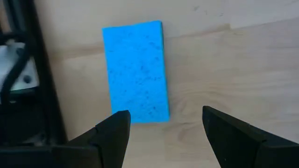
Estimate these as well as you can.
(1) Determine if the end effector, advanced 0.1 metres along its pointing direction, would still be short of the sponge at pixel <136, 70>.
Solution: nope
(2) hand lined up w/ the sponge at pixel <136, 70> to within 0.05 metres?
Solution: yep
